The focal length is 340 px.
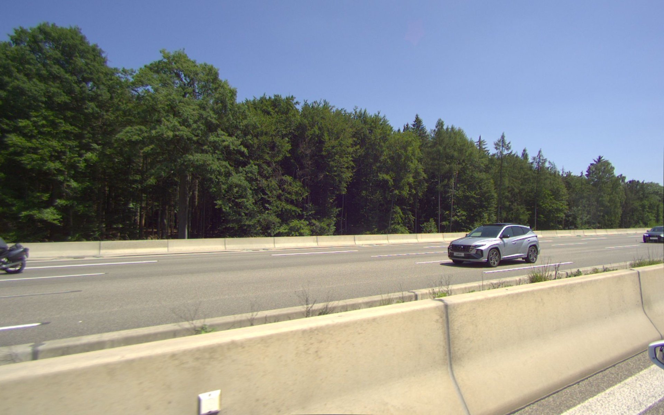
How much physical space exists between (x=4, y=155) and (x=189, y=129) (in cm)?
1858

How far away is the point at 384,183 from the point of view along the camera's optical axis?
2622 inches

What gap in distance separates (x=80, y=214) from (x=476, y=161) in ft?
234

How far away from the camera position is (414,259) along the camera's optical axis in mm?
15341

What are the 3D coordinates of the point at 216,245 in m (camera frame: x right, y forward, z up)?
(-7.90, 22.78, -2.25)

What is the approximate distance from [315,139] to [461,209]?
37.7 m

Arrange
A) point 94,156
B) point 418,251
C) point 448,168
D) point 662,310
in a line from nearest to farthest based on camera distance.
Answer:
point 662,310 < point 418,251 < point 94,156 < point 448,168

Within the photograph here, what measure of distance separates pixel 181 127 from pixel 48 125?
17548mm

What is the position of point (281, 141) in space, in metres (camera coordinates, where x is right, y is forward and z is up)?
(-7.35, 47.49, 9.20)

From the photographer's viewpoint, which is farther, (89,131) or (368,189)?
(368,189)

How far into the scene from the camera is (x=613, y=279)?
3.96 meters

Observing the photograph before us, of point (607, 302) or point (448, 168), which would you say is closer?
point (607, 302)

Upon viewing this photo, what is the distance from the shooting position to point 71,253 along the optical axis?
13.3 m

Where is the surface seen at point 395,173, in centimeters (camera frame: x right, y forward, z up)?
(1119, 6254, 646)

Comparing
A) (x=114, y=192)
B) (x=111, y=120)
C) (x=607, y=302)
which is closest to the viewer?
(x=607, y=302)

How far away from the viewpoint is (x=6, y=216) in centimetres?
3869

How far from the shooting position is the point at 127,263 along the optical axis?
14.7 m

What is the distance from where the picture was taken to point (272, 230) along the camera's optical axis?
49263 mm

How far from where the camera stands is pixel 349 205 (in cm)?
6671

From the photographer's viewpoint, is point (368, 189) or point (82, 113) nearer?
point (82, 113)

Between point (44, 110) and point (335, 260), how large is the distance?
3765cm

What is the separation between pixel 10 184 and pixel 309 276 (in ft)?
140

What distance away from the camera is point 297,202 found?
200 feet
